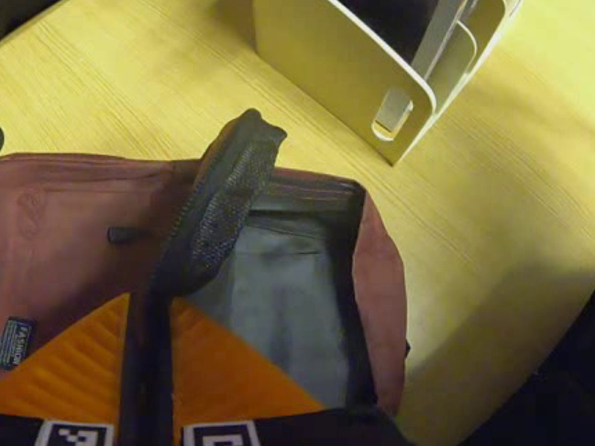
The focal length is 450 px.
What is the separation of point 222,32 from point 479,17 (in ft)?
1.044

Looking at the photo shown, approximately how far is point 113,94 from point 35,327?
317 millimetres

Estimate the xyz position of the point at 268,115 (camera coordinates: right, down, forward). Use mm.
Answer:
(-30, -132, 471)

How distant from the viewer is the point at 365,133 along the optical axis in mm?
459

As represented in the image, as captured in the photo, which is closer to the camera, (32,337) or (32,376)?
(32,376)

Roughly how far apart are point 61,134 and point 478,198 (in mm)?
478

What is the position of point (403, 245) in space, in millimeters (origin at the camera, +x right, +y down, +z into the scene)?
(109, 29, 445)

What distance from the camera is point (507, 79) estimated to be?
520mm

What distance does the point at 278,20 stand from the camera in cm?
40.3

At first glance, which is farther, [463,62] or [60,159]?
[463,62]

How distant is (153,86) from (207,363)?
1.443 ft

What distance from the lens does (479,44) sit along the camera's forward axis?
17.90 inches

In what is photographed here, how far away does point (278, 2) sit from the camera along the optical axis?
0.375m

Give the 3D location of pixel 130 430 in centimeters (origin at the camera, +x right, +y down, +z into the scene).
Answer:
(-2.9, 5.1, 7.9)

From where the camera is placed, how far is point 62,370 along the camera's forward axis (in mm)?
94

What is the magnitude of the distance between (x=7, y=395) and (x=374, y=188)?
0.413m

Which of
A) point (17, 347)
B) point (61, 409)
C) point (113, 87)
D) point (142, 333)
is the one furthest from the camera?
point (113, 87)

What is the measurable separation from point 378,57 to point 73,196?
0.932 ft

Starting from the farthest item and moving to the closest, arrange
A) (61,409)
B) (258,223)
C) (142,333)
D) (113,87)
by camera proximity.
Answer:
(113,87), (258,223), (142,333), (61,409)

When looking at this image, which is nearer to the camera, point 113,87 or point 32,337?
point 32,337

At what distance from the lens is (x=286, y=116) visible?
473mm

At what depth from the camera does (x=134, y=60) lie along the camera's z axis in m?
0.470

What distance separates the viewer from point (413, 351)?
1.375 feet
